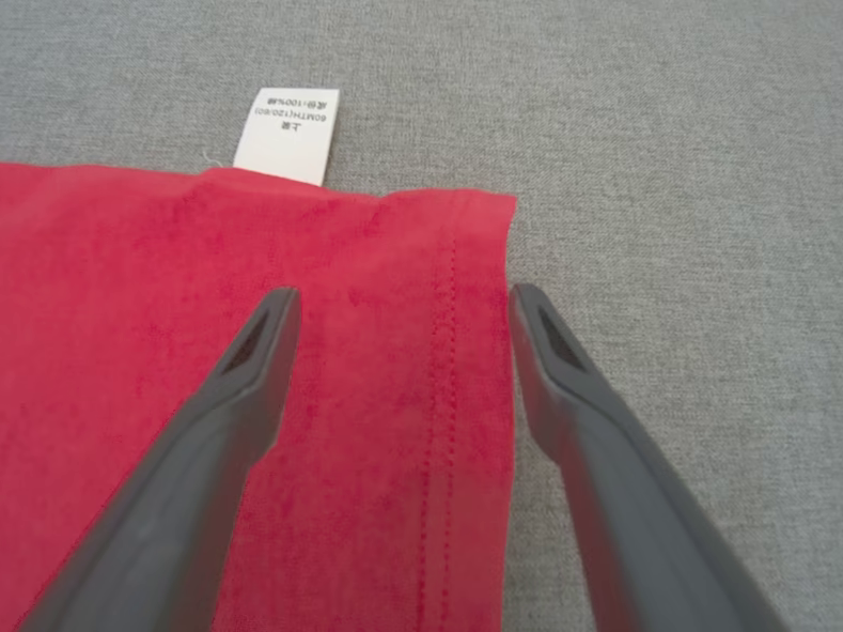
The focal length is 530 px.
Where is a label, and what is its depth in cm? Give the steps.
Location: (289, 135)
Edges: (246, 119), (332, 138)
Apparent size = sqrt((332 - 246)^2 + (138 - 119)^2) = 88 px
True size ≈ 2.9 cm
Distance = focal length * true size / apparent size = 530 * 2.9 / 88 = 17.5 cm
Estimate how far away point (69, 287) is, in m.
0.144
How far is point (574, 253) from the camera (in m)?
0.156
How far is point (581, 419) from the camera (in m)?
0.077
